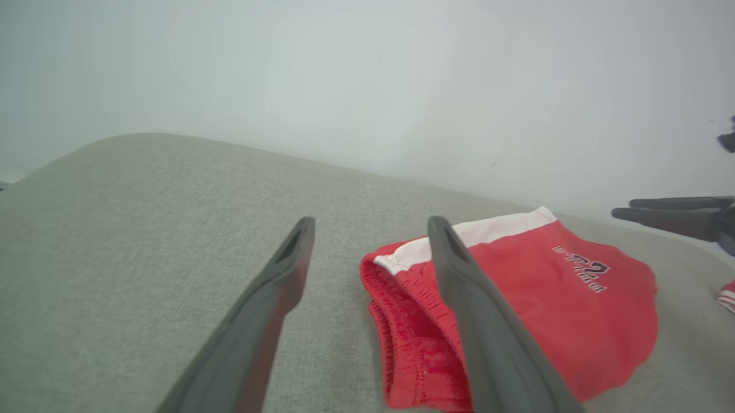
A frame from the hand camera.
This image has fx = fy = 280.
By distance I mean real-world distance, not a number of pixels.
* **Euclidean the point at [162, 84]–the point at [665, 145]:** 95.0 centimeters
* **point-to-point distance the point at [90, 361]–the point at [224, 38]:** 46.4 centimeters
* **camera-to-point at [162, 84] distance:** 46.6 centimeters
